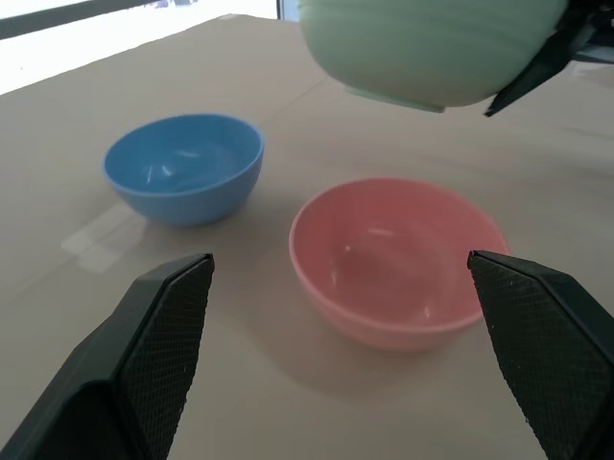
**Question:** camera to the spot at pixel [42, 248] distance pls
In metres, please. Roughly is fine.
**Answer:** 0.32 meters.

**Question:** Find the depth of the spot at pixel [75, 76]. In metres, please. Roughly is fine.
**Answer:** 0.62 meters.

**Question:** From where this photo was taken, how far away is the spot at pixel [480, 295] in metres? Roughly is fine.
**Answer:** 0.10 meters.

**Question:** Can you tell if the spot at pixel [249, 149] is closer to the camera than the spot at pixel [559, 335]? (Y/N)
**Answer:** N.

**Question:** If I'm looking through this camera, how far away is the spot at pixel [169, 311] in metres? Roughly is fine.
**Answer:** 0.07 meters.

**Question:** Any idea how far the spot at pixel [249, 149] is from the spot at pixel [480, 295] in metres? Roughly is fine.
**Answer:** 0.28 meters.

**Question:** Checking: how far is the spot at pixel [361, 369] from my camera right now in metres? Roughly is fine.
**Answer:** 0.23 meters.

